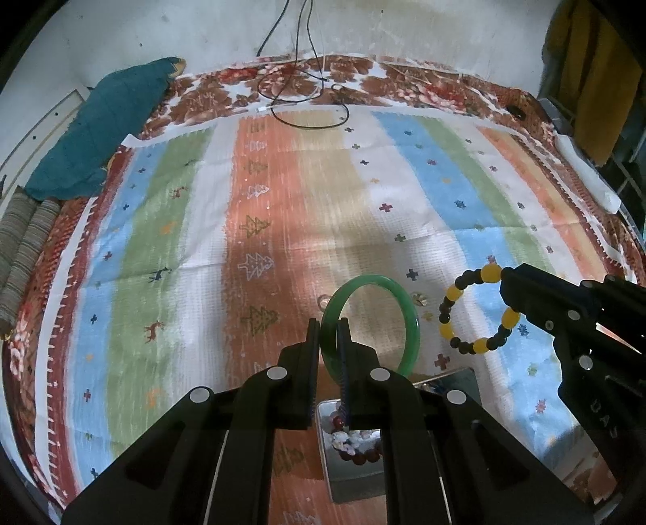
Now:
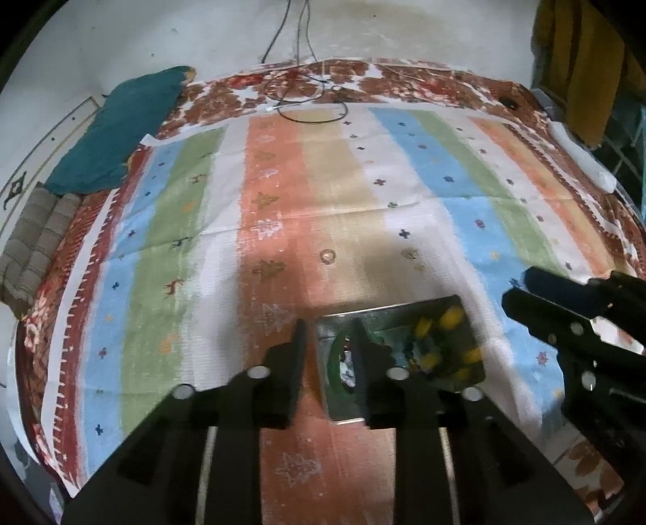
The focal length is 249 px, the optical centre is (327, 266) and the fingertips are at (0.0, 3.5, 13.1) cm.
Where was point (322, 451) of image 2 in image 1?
[322, 508]
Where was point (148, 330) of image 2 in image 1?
[131, 378]
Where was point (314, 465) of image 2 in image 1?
[314, 520]
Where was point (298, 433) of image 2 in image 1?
[298, 493]
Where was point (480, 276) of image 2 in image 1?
[490, 324]
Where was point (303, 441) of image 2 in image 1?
[302, 500]
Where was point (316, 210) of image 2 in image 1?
[313, 242]
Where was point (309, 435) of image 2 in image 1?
[308, 495]
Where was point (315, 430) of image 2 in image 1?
[315, 491]
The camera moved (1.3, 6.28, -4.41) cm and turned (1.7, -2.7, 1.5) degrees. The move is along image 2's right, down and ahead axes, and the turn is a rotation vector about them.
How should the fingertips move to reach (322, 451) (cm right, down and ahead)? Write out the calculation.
Same point in image 1: (322, 508)
Lens distortion: too large to triangulate
Depth ≈ 19.0 cm
Right of the camera ≈ -0.4 cm
Down from the camera ≈ 17.7 cm
Offset = (right, down, depth) − fingertips = (-0.4, 17.7, 19.0) − (0.0, 3.5, 13.1) = (-0.4, 14.2, 5.9) cm
Would closing now pinch that exact spot? no
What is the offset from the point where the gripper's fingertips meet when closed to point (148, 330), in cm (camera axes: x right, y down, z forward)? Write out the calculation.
Same point in image 1: (131, 378)
Lens distortion: too large to triangulate
Depth ≈ 25.6 cm
Right of the camera ≈ -23.3 cm
Down from the camera ≈ 8.3 cm
Offset = (right, down, depth) − fingertips = (-23.3, 8.3, 25.6) − (0.0, 3.5, 13.1) = (-23.3, 4.8, 12.5) cm
Would closing now pinch that exact spot? no
